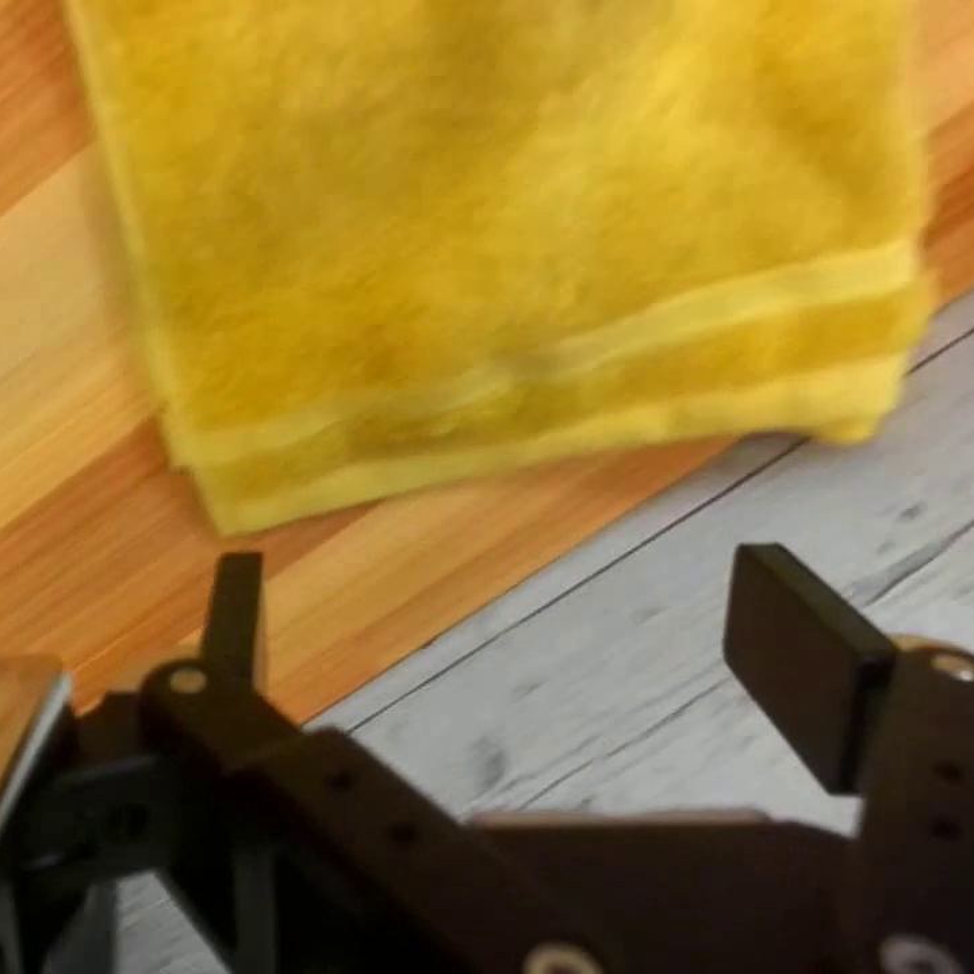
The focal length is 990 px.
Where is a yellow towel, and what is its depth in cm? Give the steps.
Pixel: (521, 225)
Edge pixels: (135, 267), (923, 194)
Size in the image = √((923 - 135)² + (267 - 194)²) = 791 px
Actual size ≈ 18.5 cm
Depth = focal length × actual size / size in the image = 990 × 18.5 / 791 = 23.2 cm
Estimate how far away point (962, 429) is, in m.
0.247
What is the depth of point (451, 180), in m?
0.224
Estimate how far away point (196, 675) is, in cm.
11.7
